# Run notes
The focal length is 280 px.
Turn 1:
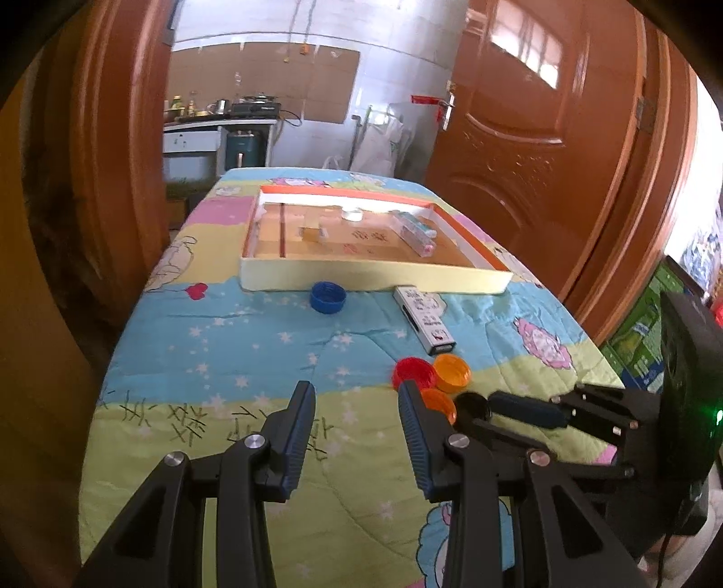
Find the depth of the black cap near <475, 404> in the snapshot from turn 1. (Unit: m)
0.172 m
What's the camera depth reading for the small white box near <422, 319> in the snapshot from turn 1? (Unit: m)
0.232 m
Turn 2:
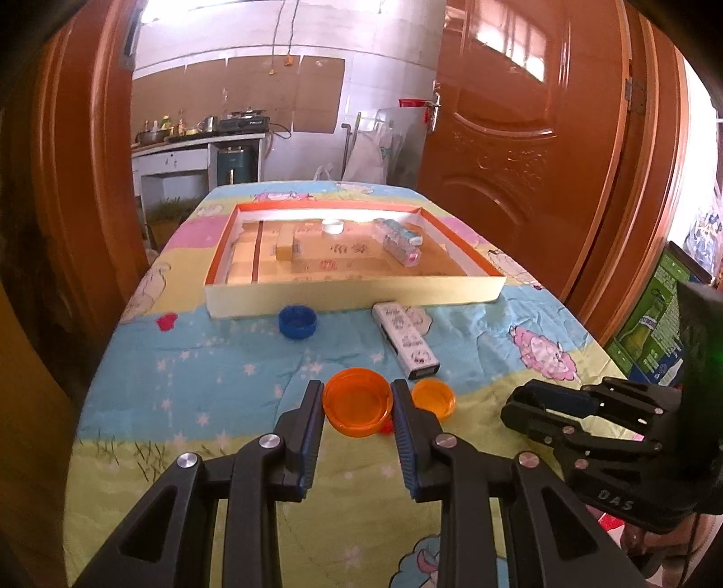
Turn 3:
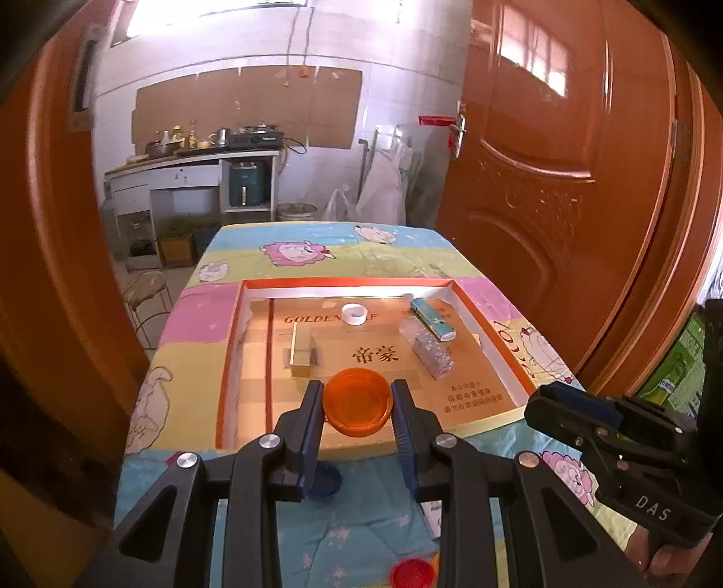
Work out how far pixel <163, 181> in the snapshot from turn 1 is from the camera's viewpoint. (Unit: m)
0.233 m
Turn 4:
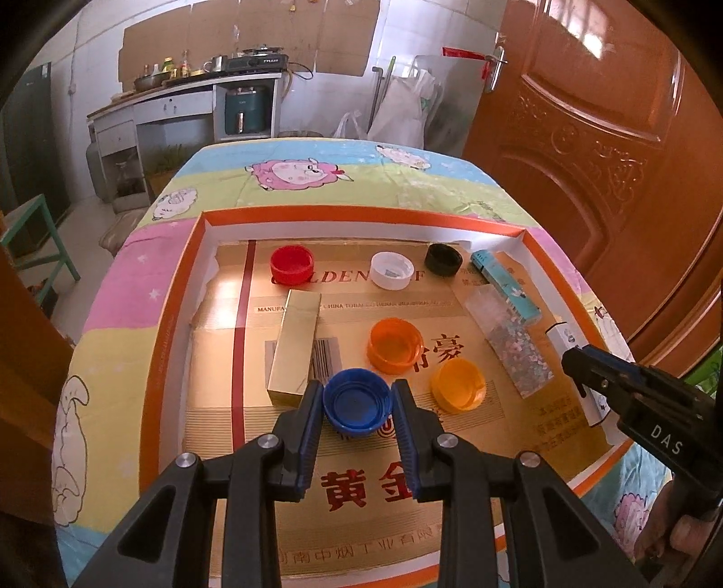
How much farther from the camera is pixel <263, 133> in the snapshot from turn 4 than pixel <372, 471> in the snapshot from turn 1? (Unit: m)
1.091 m
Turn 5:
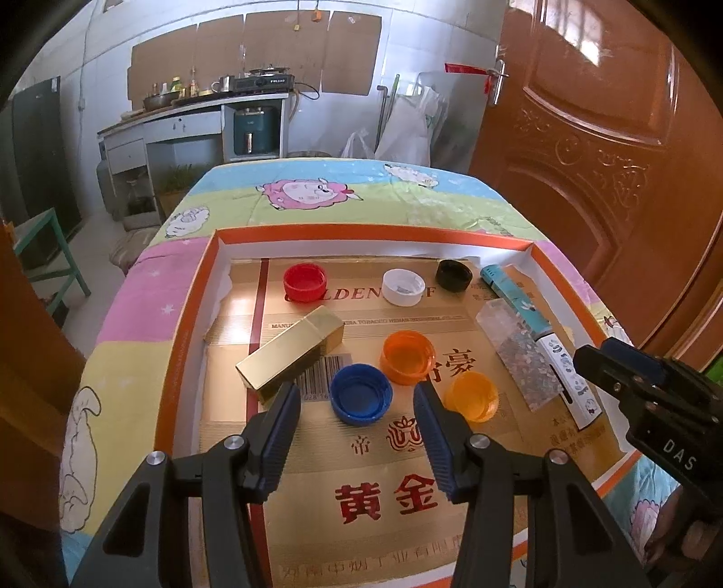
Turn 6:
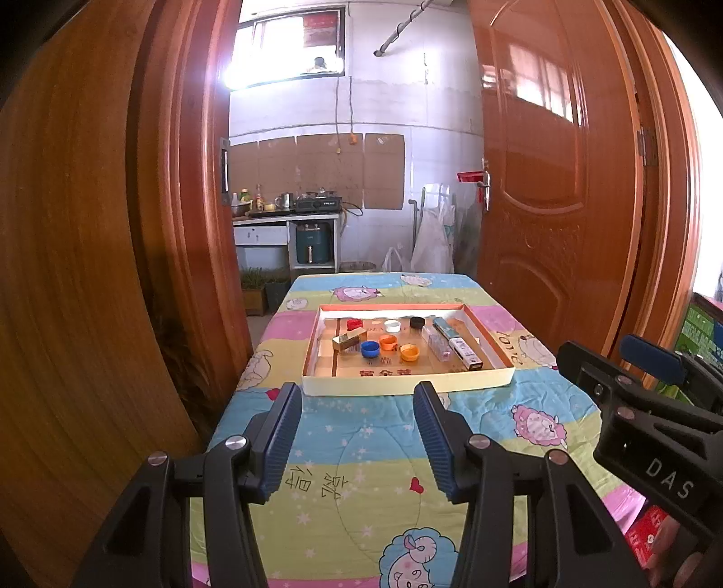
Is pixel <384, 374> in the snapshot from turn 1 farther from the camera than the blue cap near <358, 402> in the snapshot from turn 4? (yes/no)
Yes
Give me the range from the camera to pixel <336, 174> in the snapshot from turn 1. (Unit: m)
0.628 m
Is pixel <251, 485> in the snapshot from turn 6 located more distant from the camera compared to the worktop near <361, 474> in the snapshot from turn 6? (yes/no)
No
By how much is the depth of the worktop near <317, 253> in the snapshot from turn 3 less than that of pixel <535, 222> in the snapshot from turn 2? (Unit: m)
0.108 m
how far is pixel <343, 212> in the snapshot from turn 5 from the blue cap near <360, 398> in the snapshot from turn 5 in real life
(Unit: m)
0.223 m
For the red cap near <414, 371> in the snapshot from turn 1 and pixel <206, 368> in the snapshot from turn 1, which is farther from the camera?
The red cap near <414, 371> in the snapshot from turn 1
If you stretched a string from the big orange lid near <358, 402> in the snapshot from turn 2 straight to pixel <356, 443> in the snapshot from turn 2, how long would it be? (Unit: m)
0.048 m
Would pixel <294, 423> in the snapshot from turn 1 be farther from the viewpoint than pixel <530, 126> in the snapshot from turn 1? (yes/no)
No
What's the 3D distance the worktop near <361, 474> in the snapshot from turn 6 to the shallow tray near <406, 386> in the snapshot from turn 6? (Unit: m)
0.137 m
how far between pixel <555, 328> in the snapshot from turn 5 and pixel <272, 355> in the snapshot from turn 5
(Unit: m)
0.227 m
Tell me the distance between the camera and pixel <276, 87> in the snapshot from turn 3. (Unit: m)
1.408 m
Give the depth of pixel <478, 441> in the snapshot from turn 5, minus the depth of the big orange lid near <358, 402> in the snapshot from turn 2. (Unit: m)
-0.043 m
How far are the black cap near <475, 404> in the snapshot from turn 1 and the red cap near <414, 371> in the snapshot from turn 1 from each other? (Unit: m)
0.050 m
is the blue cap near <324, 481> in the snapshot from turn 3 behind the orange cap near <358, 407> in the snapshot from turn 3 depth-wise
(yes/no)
Yes
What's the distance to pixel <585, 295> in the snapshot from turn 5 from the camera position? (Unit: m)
0.261 m
